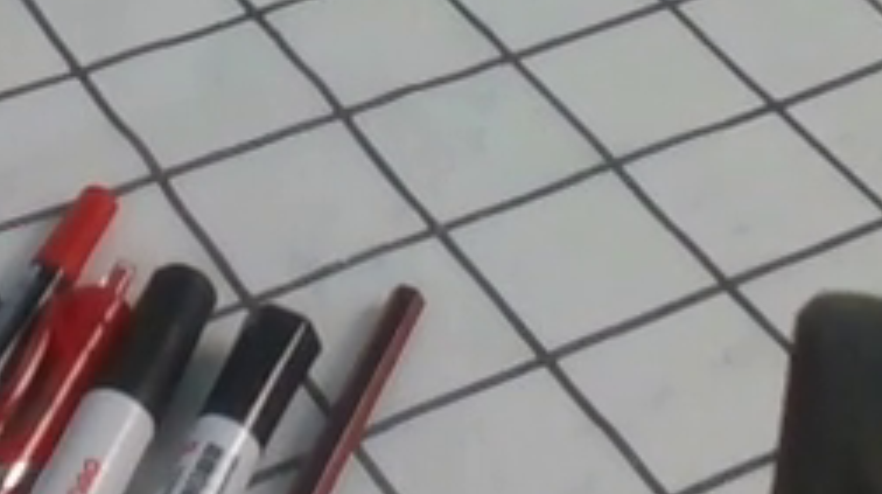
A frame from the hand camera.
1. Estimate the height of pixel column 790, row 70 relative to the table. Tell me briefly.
It's 0.0 cm up.
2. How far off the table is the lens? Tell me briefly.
The camera is at 34.0 cm.
